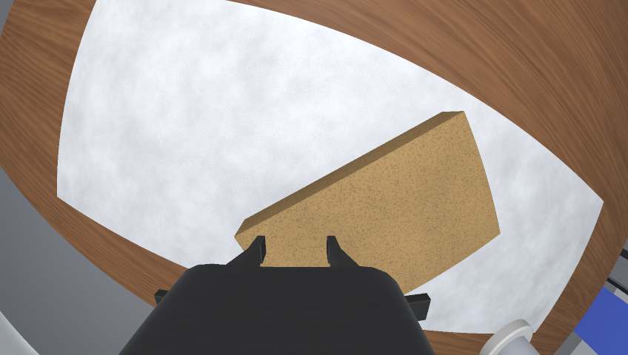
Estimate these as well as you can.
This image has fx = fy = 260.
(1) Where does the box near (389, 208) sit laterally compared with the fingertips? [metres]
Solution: right 0.061 m
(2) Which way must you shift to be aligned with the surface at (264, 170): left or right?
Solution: left
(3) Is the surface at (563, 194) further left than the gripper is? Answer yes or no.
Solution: no
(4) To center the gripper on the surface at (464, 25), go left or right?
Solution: right
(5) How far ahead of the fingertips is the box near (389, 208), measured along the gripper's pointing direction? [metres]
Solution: around 0.007 m
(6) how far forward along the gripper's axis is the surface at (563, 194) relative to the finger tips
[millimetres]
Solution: around 45 mm
